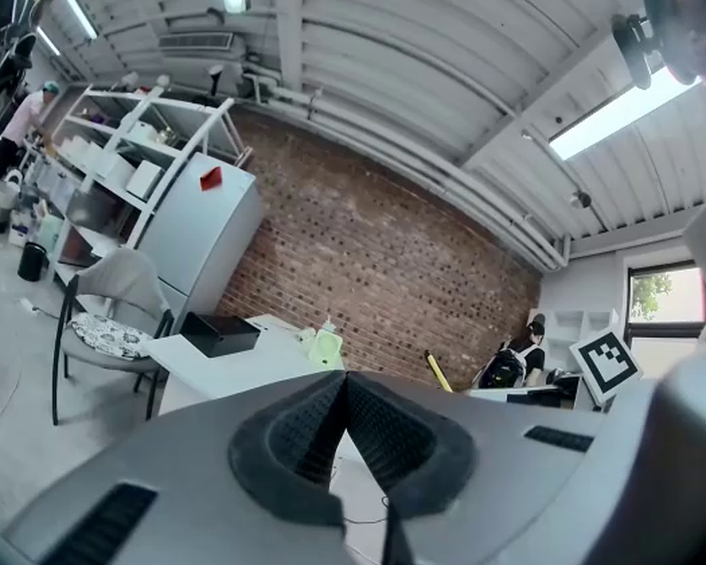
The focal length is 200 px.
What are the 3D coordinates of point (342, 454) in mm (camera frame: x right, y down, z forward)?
(-20, 382, 380)

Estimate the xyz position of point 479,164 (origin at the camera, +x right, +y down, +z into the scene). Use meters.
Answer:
(1.344, -1.219, 1.772)

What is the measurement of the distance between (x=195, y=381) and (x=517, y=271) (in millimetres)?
3087

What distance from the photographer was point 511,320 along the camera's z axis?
84.91 inches

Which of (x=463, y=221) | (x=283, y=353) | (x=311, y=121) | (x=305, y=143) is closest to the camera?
(x=283, y=353)

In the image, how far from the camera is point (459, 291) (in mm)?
2029

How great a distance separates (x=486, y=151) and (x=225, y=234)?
7.185ft

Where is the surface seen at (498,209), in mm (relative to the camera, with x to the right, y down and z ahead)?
(1558, -764, 1854)

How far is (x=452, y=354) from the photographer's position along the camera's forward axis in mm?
1969

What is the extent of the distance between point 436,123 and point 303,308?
7.051ft

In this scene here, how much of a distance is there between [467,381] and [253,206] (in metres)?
2.66

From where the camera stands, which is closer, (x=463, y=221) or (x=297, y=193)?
(x=297, y=193)

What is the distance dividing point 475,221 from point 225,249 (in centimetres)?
252.2

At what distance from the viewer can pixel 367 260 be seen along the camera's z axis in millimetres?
1861

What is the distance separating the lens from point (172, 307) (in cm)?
97.9

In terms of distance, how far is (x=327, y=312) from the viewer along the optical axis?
1759 mm

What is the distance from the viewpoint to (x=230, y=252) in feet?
4.33

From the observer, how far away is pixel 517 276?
7.276 ft

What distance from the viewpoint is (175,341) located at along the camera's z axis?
0.44 metres

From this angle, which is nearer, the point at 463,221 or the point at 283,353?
the point at 283,353

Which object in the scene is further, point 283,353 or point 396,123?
point 396,123

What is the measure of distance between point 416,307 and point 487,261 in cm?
108.0

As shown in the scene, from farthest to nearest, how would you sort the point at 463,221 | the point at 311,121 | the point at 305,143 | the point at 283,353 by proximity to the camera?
the point at 463,221
the point at 305,143
the point at 311,121
the point at 283,353
